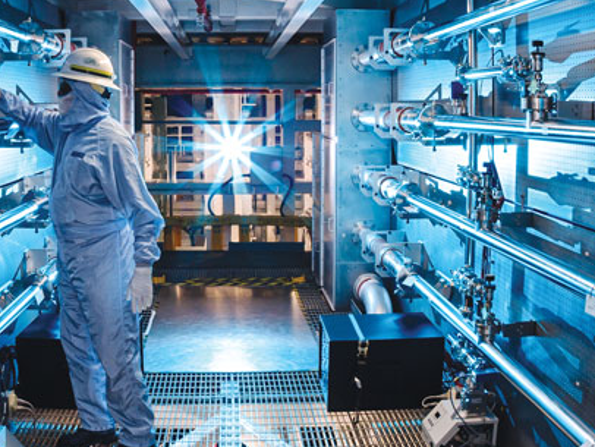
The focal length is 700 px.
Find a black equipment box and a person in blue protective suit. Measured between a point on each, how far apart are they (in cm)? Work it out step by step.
Black equipment box: pixel (381, 361), depth ≈ 335.8 cm
Person in blue protective suit: pixel (97, 252), depth ≈ 301.9 cm
Difference in the image plane ≈ 140.9 cm
Depth difference = 335.8 − 301.9 = 33.9 cm
Straight-line distance = √(difference in the image plane² + depth difference²) = √(140.9² + 33.9²) = 144.9 cm
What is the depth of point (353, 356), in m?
3.363
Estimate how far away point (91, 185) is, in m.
3.014
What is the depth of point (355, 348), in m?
3.360
